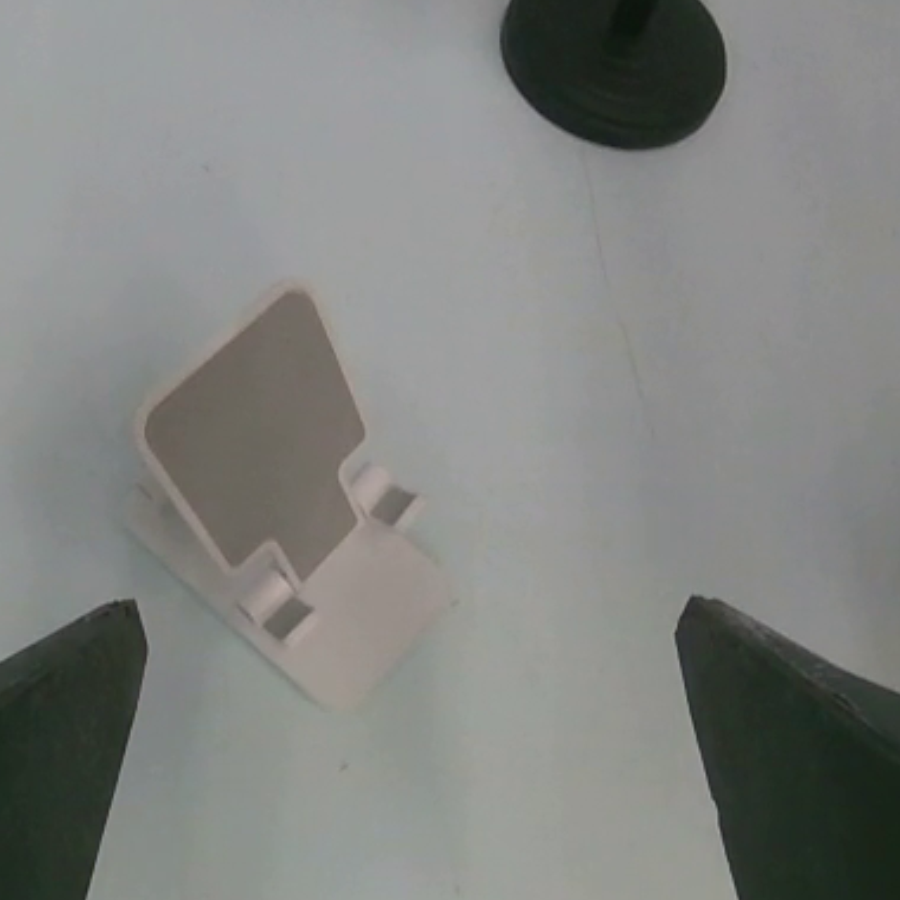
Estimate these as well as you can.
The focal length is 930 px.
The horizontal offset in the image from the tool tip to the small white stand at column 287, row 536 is 3.8 centimetres left.
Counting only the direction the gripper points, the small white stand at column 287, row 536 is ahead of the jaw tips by 8.8 centimetres.
